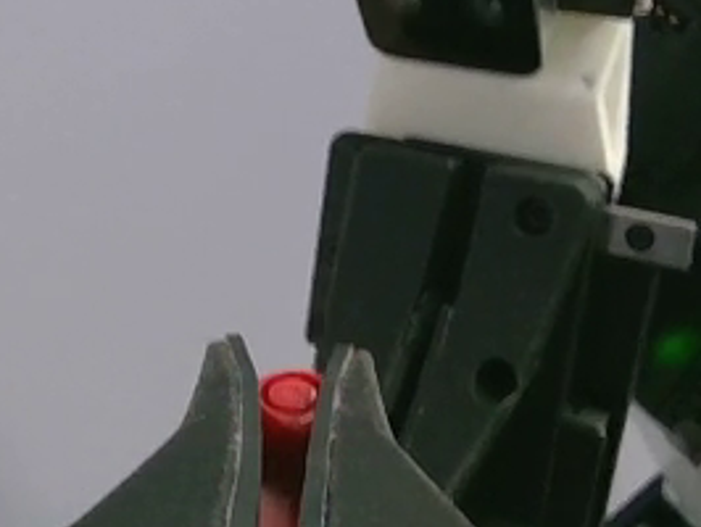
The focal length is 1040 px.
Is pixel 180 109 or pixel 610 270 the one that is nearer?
pixel 610 270

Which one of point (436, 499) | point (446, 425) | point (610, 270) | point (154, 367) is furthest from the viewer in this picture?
point (154, 367)

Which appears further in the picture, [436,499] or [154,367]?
[154,367]

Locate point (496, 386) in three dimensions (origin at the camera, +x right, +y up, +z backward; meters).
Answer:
(0.028, -0.023, -0.199)

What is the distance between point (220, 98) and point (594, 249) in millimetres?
674

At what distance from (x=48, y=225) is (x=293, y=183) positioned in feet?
0.671

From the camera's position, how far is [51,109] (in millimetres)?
852

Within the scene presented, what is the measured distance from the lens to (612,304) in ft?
0.721

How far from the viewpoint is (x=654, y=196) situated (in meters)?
0.276

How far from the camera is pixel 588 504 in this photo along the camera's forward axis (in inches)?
8.60

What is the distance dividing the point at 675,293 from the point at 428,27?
0.464ft

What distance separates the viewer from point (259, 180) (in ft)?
2.783

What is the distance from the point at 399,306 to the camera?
20.5 centimetres

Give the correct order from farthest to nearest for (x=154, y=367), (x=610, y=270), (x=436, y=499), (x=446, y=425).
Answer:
(x=154, y=367), (x=610, y=270), (x=446, y=425), (x=436, y=499)

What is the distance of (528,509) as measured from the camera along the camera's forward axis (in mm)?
214

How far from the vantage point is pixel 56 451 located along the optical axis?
83.9 centimetres

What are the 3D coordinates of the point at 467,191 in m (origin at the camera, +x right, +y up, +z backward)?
(0.024, 0.015, -0.212)

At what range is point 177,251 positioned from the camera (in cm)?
84.5

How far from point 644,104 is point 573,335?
0.093 meters

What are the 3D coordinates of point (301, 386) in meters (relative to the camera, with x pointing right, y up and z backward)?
(-0.006, -0.015, -0.126)

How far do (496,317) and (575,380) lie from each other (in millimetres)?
37

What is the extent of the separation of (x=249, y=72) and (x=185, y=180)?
103 millimetres
